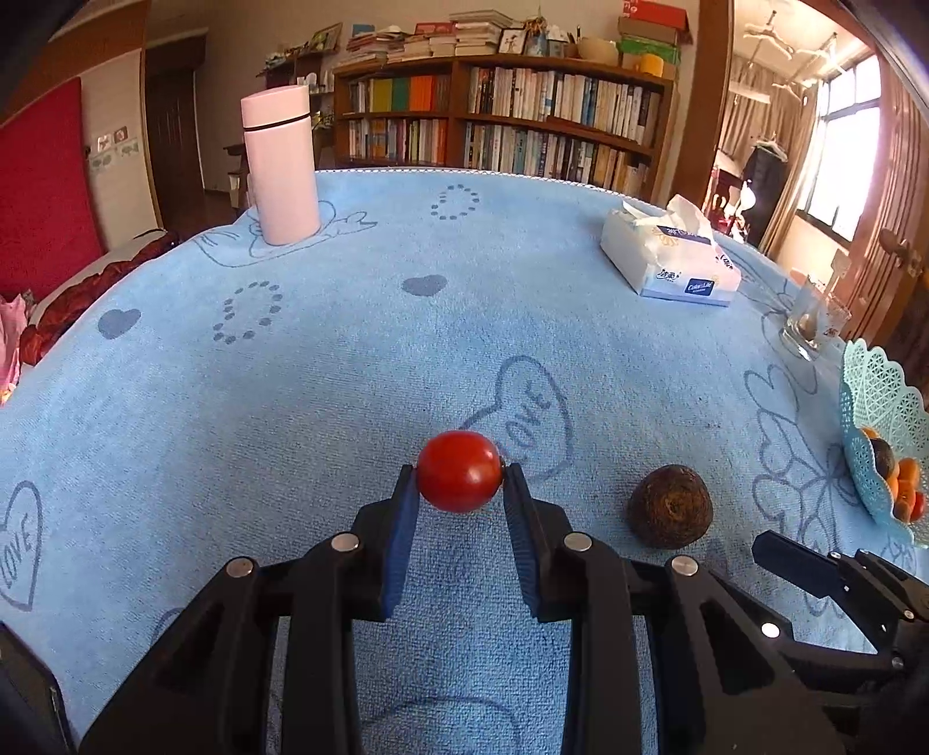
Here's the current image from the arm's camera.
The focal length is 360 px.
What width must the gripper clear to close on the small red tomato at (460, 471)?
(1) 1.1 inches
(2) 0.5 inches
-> 1
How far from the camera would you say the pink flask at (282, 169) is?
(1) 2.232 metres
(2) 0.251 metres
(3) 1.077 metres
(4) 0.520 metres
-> 2
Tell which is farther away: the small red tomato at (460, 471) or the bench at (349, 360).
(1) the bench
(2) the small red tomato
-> 1
